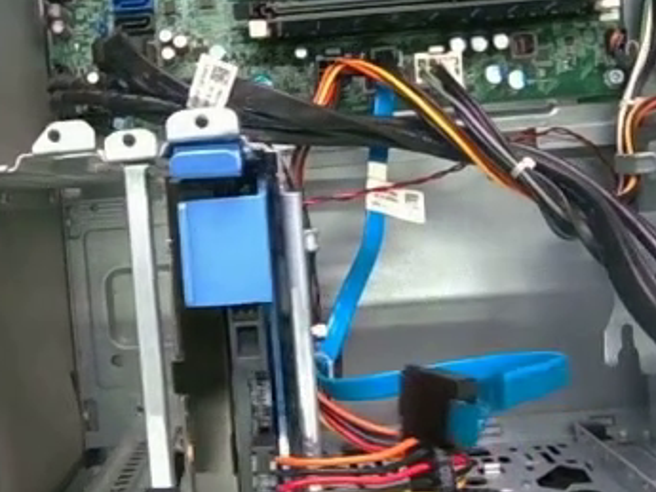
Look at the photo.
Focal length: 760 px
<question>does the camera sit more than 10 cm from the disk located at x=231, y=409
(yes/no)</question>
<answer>yes</answer>
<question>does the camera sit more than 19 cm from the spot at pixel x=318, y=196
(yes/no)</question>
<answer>yes</answer>
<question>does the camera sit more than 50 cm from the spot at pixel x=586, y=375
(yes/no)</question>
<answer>no</answer>
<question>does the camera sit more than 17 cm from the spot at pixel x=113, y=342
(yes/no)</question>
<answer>yes</answer>
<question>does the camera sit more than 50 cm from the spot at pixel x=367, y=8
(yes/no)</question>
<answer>no</answer>
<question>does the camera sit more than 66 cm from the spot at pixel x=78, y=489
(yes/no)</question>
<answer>no</answer>
